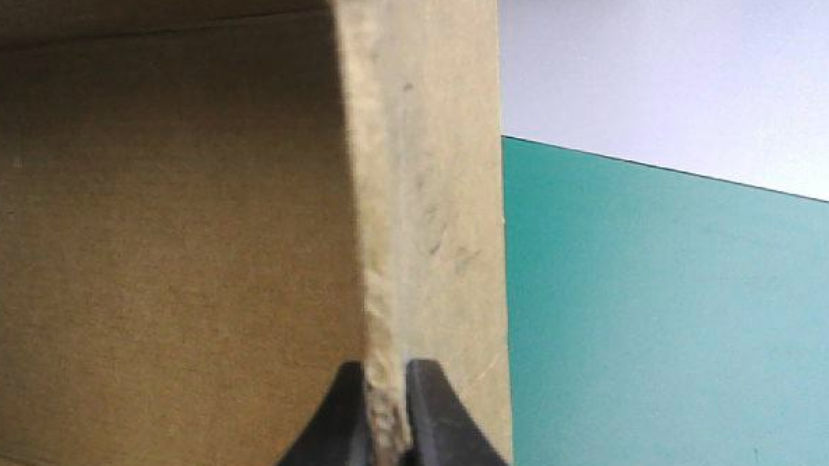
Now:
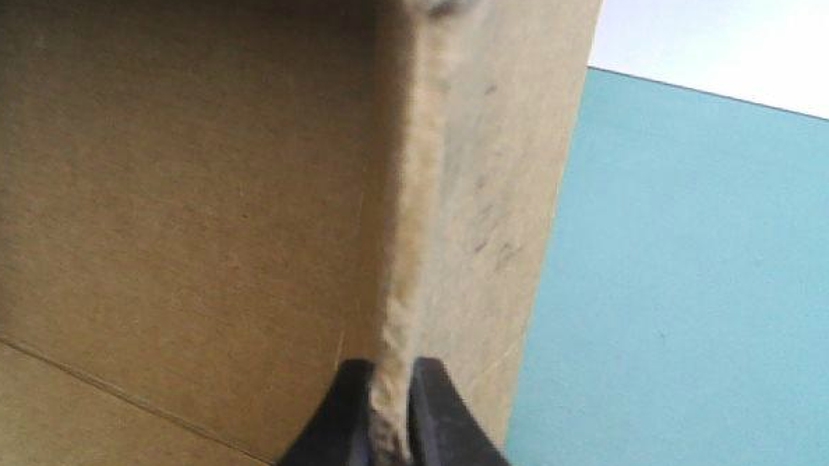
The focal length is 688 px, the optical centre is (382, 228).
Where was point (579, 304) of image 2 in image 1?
[645, 410]
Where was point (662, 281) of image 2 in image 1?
[731, 389]
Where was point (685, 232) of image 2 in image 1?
[757, 340]
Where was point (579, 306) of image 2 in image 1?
[645, 412]
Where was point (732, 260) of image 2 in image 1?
[806, 369]
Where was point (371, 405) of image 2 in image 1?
on the gripper
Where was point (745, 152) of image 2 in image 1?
[820, 260]
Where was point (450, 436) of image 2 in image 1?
on the gripper
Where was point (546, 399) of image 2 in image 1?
out of view
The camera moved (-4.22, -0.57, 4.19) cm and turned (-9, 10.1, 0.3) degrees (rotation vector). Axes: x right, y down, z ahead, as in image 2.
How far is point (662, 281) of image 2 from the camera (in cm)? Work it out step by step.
Match in image 1: (731, 389)
Lens distortion: small
With the camera's turn undone = (731, 389) rotated by (9, -10.1, -0.3) degrees = (584, 270)
Parallax in x = 584 - 662 = -78 px
Pixels from centre = 584 - 382 = 202 px
Depth = (focal length × move right - pixels from centre × move ahead) / parallax = (688 × (-4.22) - 202 × 4.19) / (-78) = (-2903.36 - 846.38) / (-78) = -3749.74 / (-78) = 48.1 cm
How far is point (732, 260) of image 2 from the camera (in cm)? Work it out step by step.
Match in image 1: (806, 369)
Lens distortion: small
With the camera's turn undone = (806, 369) rotated by (9, -10.1, -0.3) degrees = (648, 250)
Parallax in x = 648 - 732 = -84 px
Pixels from centre = 648 - 382 = 266 px
Depth = (focal length × move right - pixels from centre × move ahead) / parallax = (688 × (-4.22) - 266 × 4.19) / (-84) = (-2903.36 - 1114.54) / (-84) = -4017.9 / (-84) = 47.8 cm
